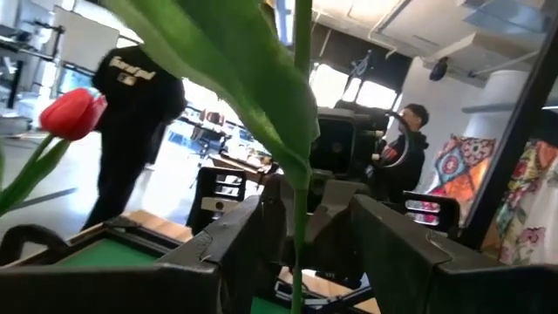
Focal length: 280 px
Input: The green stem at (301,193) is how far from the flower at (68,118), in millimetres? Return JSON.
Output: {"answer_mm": 206}
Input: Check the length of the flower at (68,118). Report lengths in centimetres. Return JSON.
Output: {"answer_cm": 4.6}
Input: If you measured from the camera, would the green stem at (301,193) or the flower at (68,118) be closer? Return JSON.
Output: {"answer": "green stem"}
